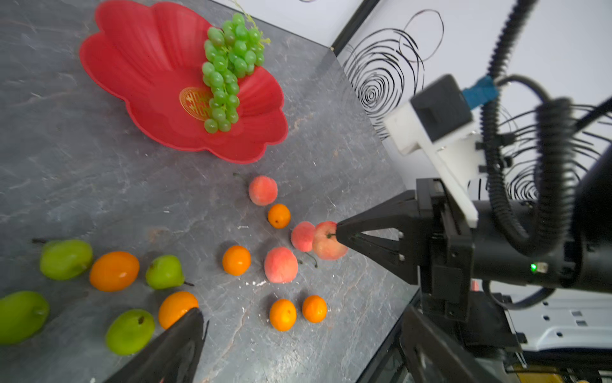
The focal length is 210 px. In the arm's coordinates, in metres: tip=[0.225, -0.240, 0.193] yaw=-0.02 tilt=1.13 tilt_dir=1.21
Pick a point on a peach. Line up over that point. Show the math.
Peach: at (281, 261)
Spot straight below the gripper: (199, 326)
Error right in the picture ≈ 0.072 m
Error up in the picture ≈ 0.066 m
Picture right, in the arm's axes = (cos(yaw), sin(yaw)) = (cos(-0.02), sin(-0.02)) = (1.000, -0.020)
Picture up, in the arm's axes = (-sin(yaw), cos(yaw)) = (0.020, 1.000)
Move = error right × picture right + error up × picture up = 0.072 × (1.000, -0.020) + 0.066 × (0.020, 1.000) = (0.073, 0.065) m
Goal = tip + move = (0.225, -0.240) + (0.073, 0.065) = (0.298, -0.175) m
Length of the move = √(0.073² + 0.065²) = 0.098 m
Lined up before the move (within 0.02 m)? 0.098 ≥ 0.02, so no
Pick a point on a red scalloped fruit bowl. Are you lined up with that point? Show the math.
Red scalloped fruit bowl: at (143, 59)
Spot straight below the gripper: (199, 326)
Error right in the picture ≈ -0.148 m
Error up in the picture ≈ 0.294 m
Picture right, in the arm's axes = (cos(yaw), sin(yaw)) = (cos(-0.02), sin(-0.02)) = (1.000, -0.020)
Picture up, in the arm's axes = (-sin(yaw), cos(yaw)) = (0.020, 1.000)
Move = error right × picture right + error up × picture up = -0.148 × (1.000, -0.020) + 0.294 × (0.020, 1.000) = (-0.142, 0.297) m
Goal = tip + move = (0.225, -0.240) + (-0.142, 0.297) = (0.083, 0.057) m
Length of the move = √((-0.142)² + 0.297²) = 0.329 m
Lined up (within 0.02 m)? 0.329 ≥ 0.02, so no
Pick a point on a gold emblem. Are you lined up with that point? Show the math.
Gold emblem: at (194, 97)
Spot straight below the gripper: (199, 326)
Error right in the picture ≈ -0.078 m
Error up in the picture ≈ 0.284 m
Picture right, in the arm's axes = (cos(yaw), sin(yaw)) = (cos(-0.02), sin(-0.02)) = (1.000, -0.020)
Picture up, in the arm's axes = (-sin(yaw), cos(yaw)) = (0.020, 1.000)
Move = error right × picture right + error up × picture up = -0.078 × (1.000, -0.020) + 0.284 × (0.020, 1.000) = (-0.072, 0.286) m
Goal = tip + move = (0.225, -0.240) + (-0.072, 0.286) = (0.153, 0.046) m
Length of the move = √((-0.072)² + 0.286²) = 0.295 m
Lined up (within 0.02 m)? 0.295 ≥ 0.02, so no
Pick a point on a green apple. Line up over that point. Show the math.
Green apple: at (130, 331)
Spot straight below the gripper: (199, 326)
Error right in the picture ≈ -0.059 m
Error up in the picture ≈ -0.005 m
Picture right, in the arm's axes = (cos(yaw), sin(yaw)) = (cos(-0.02), sin(-0.02)) = (1.000, -0.020)
Picture up, in the arm's axes = (-sin(yaw), cos(yaw)) = (0.020, 1.000)
Move = error right × picture right + error up × picture up = -0.059 × (1.000, -0.020) + (-0.005) × (0.020, 1.000) = (-0.059, -0.004) m
Goal = tip + move = (0.225, -0.240) + (-0.059, -0.004) = (0.166, -0.244) m
Length of the move = √((-0.059)² + (-0.004)²) = 0.059 m
Lined up before the move (within 0.02 m)? 0.059 ≥ 0.02, so no
